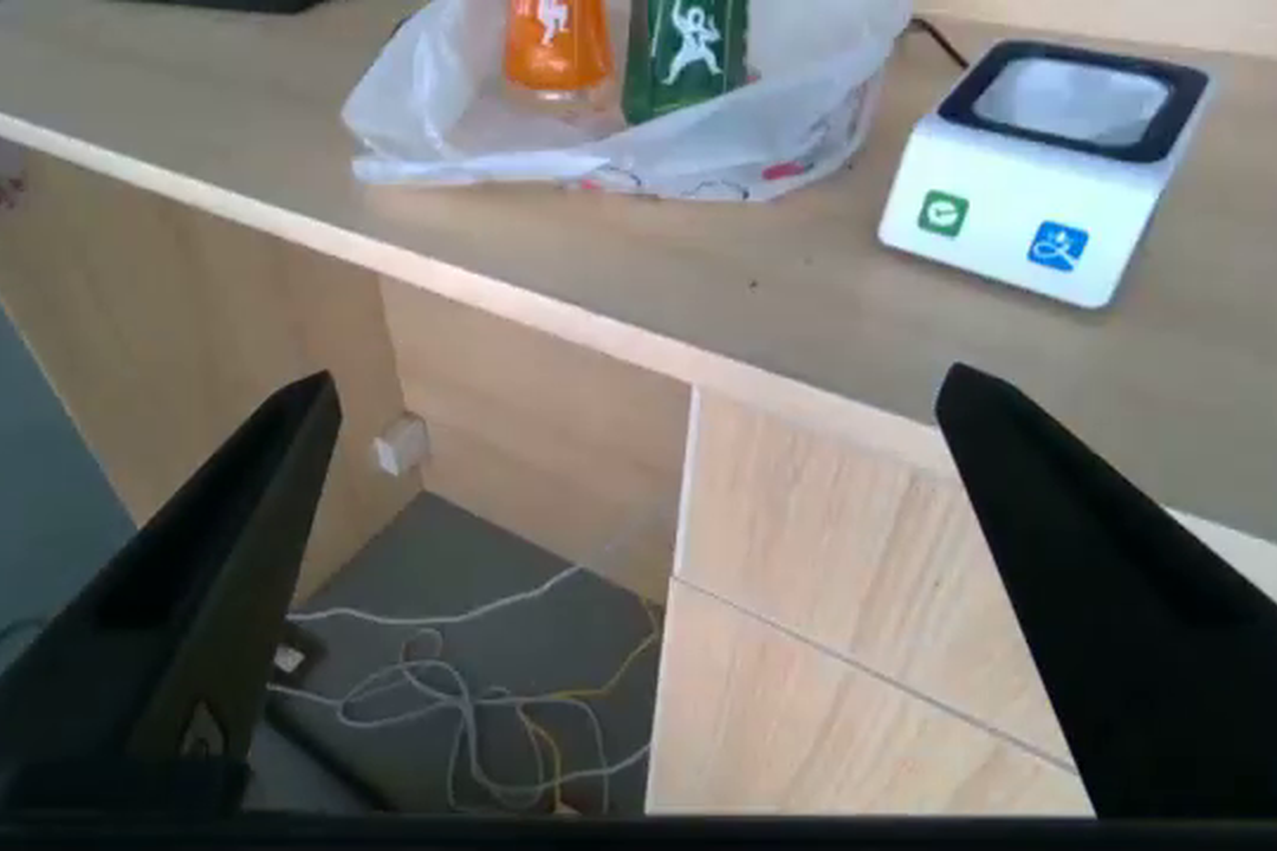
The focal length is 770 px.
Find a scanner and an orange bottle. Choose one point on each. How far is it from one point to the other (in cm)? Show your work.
Scanner: at (1046, 164), depth ~ 30.3 cm
Orange bottle: at (554, 43), depth ~ 46.0 cm
Gap in the image plane ~ 23.7 cm
Depth gap = 46.0 - 30.3 = 15.7 cm
Distance = sqrt(gap in the image plane**2 + depth gap**2) = sqrt(23.7**2 + 15.7**2) = 28.4 cm
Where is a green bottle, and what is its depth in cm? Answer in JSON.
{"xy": [679, 55], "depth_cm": 39.4}
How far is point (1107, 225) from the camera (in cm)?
29.8
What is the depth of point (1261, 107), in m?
0.489
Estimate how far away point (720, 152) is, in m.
0.377
